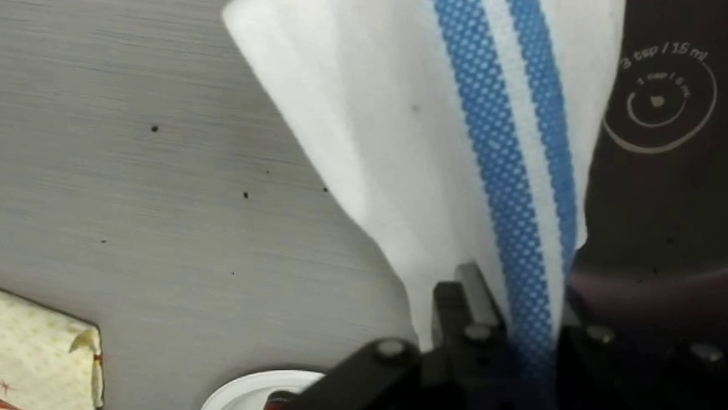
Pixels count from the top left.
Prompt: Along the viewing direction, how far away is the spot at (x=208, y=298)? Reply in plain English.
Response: Depth: 0.47m.

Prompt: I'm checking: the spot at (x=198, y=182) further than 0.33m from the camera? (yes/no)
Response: Yes

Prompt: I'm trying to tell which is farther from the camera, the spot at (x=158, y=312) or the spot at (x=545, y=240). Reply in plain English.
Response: Looks like the spot at (x=158, y=312).

